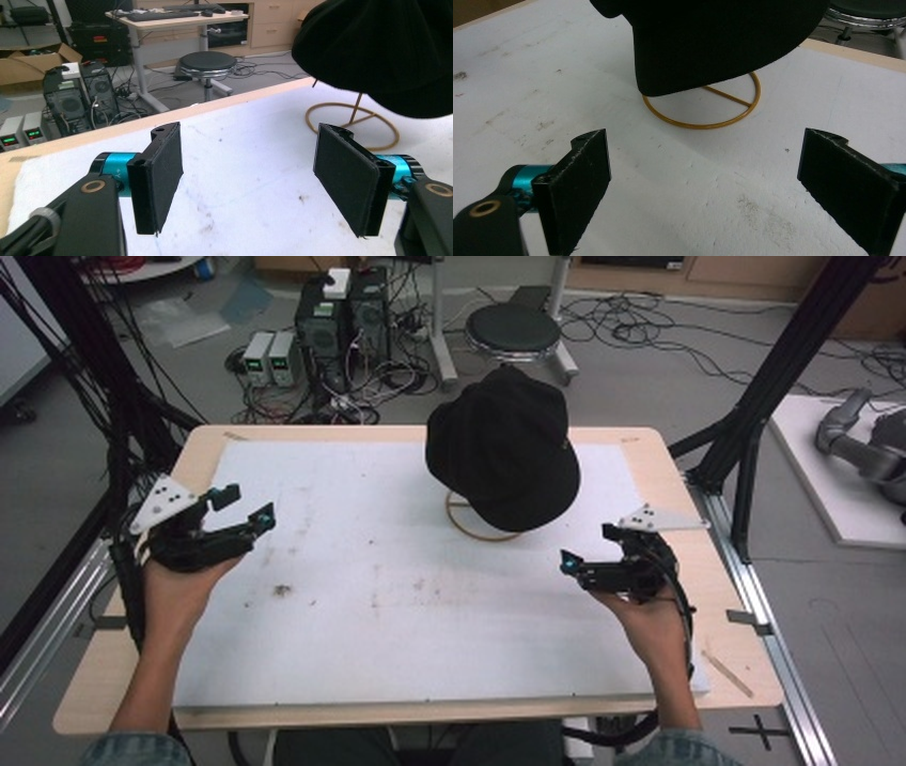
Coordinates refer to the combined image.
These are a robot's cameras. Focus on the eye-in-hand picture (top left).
- By how much does the camera's distance to the spot at 396,139 exceed its distance to the hat at pixel 386,54 in centimetres?
- 11.2 cm
- From this vantage point, how far off is the spot at 440,20 in centimetres?
- 26.4 cm
- What's the 3D distance the hat at pixel 386,54 to the spot at 99,46 in centimetres?
- 263.6 cm
- From the camera's viewpoint, is the spot at 99,46 closer in than the spot at 306,41?
- no
- If I'm looking through this camera, how far away is the spot at 79,125 in centimetres?
- 132.0 cm
- Is the spot at 124,80 set back farther from the camera than the spot at 230,116?
- yes
